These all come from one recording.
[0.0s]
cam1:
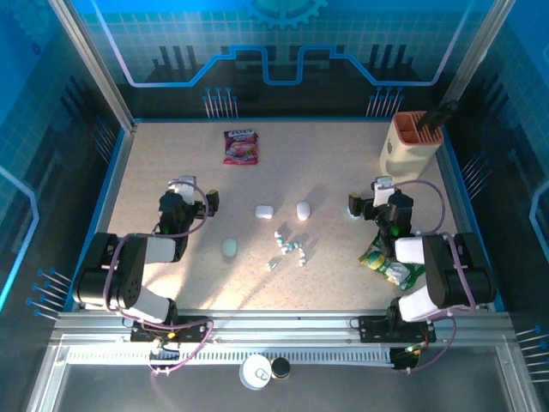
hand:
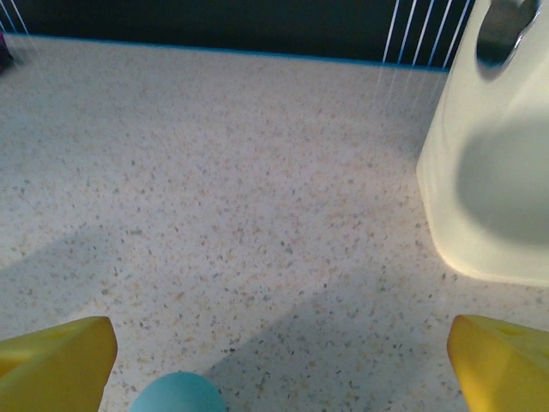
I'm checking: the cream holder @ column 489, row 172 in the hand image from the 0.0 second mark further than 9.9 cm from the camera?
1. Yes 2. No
1
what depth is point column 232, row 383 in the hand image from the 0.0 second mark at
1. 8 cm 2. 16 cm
2
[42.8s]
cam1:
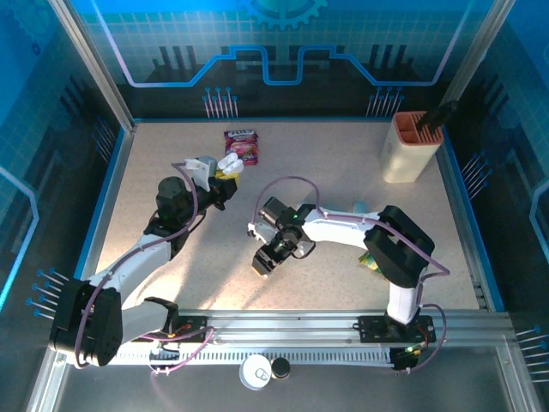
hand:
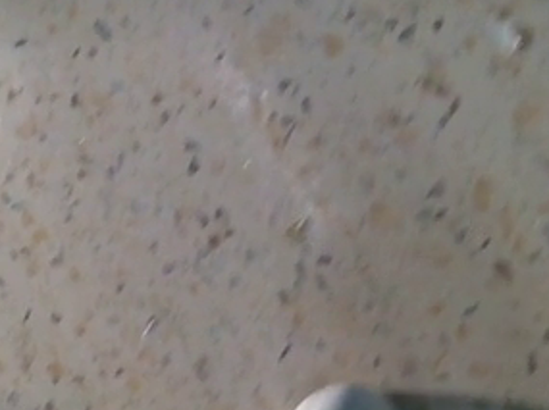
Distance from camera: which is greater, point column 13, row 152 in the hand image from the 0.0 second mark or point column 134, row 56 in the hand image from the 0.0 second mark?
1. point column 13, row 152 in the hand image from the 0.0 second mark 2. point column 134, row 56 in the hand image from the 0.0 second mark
2
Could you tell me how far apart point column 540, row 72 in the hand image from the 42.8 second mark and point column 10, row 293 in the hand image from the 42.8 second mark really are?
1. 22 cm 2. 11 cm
2
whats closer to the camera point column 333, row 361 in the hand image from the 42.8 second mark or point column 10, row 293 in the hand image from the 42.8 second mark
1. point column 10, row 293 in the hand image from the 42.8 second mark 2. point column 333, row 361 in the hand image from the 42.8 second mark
2
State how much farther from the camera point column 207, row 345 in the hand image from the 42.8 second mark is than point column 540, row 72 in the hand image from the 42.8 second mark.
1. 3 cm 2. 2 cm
1
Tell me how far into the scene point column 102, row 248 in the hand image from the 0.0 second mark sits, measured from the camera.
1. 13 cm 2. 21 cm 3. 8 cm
2
